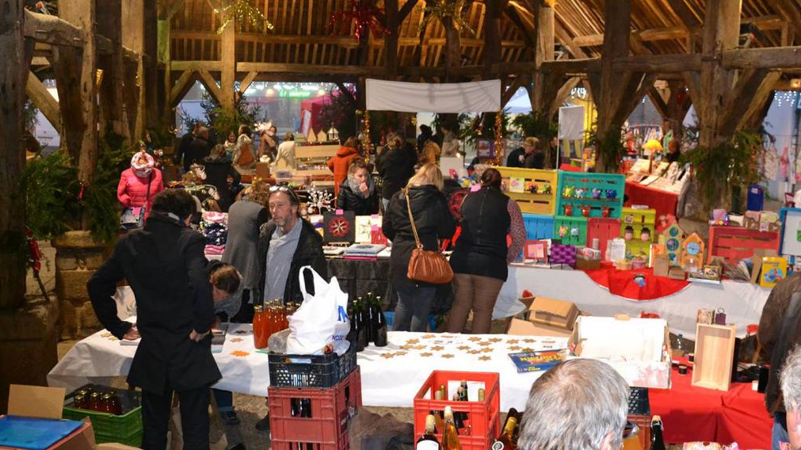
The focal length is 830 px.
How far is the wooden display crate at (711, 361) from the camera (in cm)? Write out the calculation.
Endpoints: (716, 324), (710, 389)
True size ≈ 32.4 cm
Size in pixels = √((716 − 710)² + (389 − 324)²) = 65 px
Distance from the camera = focal length × true size / size in pixels = 830 × 32.4 / 65 = 413.7 cm
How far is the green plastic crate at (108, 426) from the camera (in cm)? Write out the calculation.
Endpoints: (63, 416), (141, 417)
True size ≈ 35.7 cm
Size in pixels = √((141 − 63)² + (417 − 416)²) = 78 px
Distance from the camera = focal length × true size / size in pixels = 830 × 35.7 / 78 = 379.9 cm
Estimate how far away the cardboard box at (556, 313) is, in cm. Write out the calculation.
Endpoints: (529, 307), (576, 318)
True size ≈ 32.6 cm
Size in pixels = √((576 − 529)² + (318 − 307)²) = 48 px
Distance from the camera = focal length × true size / size in pixels = 830 × 32.6 / 48 = 563.7 cm
